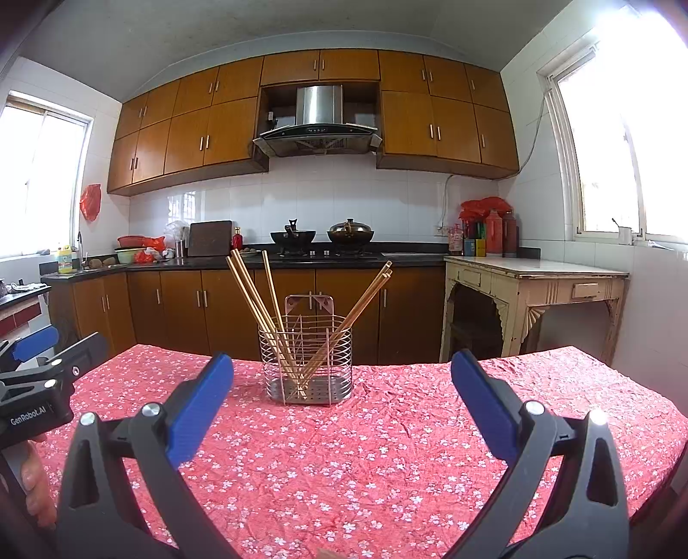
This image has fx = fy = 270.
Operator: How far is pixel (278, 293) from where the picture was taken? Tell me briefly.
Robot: Approximately 5.0 feet.
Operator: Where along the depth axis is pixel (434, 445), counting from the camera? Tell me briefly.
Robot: Roughly 0.9 feet.
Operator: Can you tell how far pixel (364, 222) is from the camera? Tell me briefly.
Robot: The depth is 6.6 feet.
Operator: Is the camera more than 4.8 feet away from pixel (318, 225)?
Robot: Yes
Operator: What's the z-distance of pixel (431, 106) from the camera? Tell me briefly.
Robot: Approximately 5.0 feet.
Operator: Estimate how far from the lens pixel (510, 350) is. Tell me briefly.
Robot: About 2.5 feet from the camera.
